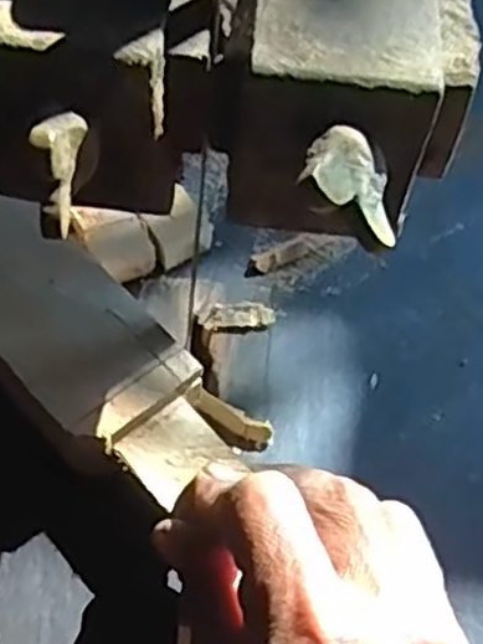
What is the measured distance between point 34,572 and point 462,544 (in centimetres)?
14.7

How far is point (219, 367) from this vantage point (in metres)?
0.32

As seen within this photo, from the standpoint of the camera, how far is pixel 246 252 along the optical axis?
0.35 m

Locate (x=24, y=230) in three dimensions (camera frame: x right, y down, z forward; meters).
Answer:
(-0.080, -0.034, 0.308)

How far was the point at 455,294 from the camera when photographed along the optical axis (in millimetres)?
350

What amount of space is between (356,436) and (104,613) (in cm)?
11.1

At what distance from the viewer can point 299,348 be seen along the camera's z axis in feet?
1.08

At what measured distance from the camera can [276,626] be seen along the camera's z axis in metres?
0.20

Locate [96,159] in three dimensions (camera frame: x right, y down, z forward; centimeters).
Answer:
(-3.1, -3.5, 18.1)

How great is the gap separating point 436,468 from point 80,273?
14.6 centimetres

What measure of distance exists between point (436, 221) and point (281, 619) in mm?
219

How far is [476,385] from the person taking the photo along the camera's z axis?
32.6 cm

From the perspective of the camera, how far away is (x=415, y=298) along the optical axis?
34.5cm

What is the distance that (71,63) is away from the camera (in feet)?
0.56

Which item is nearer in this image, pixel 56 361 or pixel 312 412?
pixel 56 361

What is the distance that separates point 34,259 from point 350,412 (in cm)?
12.9

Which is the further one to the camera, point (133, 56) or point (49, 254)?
point (49, 254)

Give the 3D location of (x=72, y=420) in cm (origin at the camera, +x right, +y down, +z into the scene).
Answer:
(-5.4, 3.2, 26.6)

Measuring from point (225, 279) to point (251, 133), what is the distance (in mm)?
160

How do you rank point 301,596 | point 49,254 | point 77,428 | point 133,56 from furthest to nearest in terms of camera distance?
1. point 49,254
2. point 77,428
3. point 301,596
4. point 133,56

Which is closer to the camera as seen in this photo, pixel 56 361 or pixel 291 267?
pixel 56 361

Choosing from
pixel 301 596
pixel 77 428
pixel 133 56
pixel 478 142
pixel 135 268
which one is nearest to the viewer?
pixel 133 56

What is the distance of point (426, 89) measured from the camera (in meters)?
0.17
